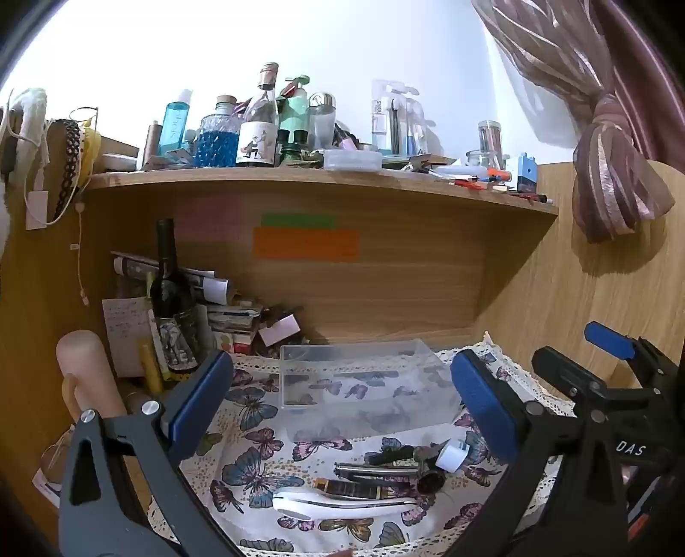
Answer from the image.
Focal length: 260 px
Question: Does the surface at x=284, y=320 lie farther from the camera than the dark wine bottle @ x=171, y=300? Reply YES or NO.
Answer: YES

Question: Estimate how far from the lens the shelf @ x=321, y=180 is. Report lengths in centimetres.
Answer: 28.0 cm or so.

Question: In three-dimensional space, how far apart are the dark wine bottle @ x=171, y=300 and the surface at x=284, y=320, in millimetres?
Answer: My estimate is 212 mm.

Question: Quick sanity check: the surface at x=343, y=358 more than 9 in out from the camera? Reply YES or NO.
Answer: YES

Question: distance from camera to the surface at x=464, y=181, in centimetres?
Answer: It's 31.8 cm away.

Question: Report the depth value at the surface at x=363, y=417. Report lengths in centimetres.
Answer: Its depth is about 30.8 cm.

